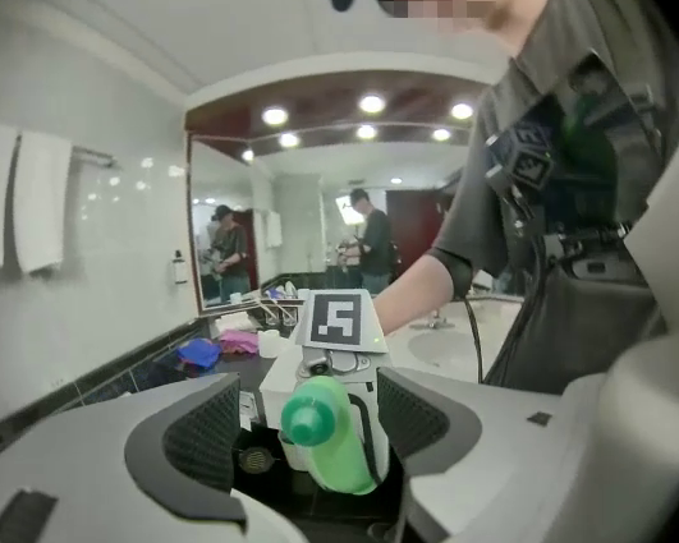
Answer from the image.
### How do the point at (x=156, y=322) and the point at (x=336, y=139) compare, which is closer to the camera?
point at (x=156, y=322)

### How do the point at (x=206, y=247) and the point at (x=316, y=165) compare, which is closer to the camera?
point at (x=206, y=247)

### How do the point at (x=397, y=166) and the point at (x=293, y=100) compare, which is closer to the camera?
point at (x=293, y=100)

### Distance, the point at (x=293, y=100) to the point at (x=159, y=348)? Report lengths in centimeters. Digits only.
134.3

